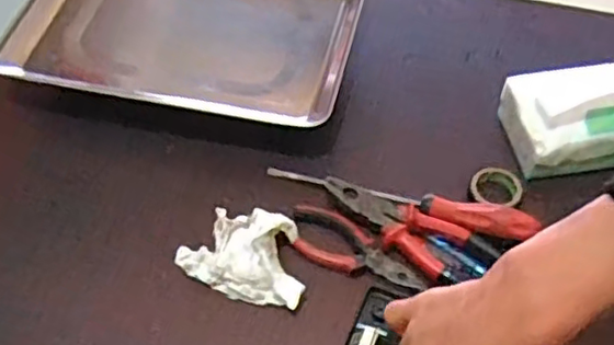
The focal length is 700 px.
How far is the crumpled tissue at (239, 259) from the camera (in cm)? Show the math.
Endpoints: (175, 254), (304, 290)
Actual size: about 11.5 cm
Apparent size = sqrt((304 - 175)^2 + (290 - 254)^2) = 134 px
Distance = focal length * actual size / apparent size = 700 * 11.5 / 134 = 60.1 cm
